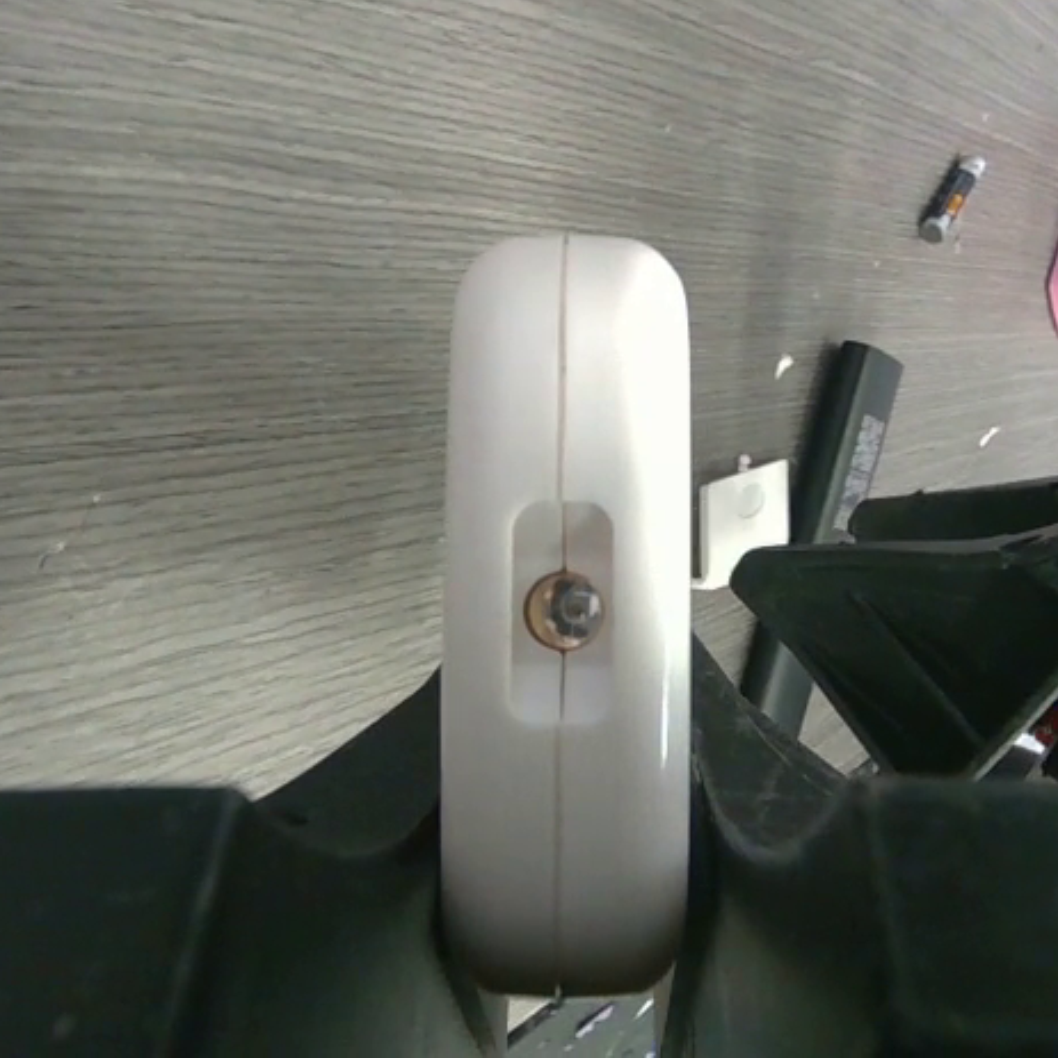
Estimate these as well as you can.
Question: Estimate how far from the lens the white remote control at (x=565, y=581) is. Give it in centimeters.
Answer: 7.5 centimeters

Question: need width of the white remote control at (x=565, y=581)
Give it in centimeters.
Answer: 1.9 centimeters

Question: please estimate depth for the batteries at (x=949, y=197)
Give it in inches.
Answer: 14.8 inches

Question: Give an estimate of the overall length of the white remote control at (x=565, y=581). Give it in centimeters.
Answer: 5.9 centimeters

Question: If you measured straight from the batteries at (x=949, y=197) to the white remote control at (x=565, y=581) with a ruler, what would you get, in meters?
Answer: 0.354 meters

